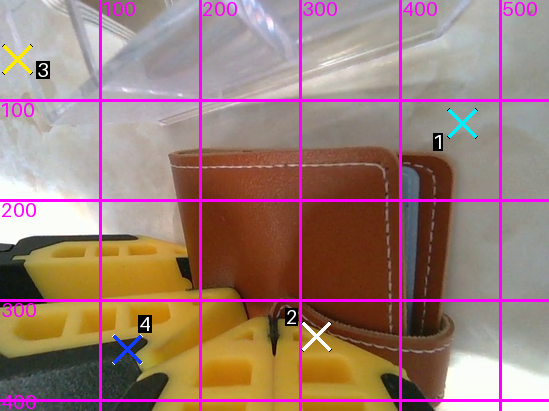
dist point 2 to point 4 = 0.041 m
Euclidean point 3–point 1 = 0.193 m
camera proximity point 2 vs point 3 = Point 2
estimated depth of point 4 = 0.071 m
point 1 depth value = 0.072 m
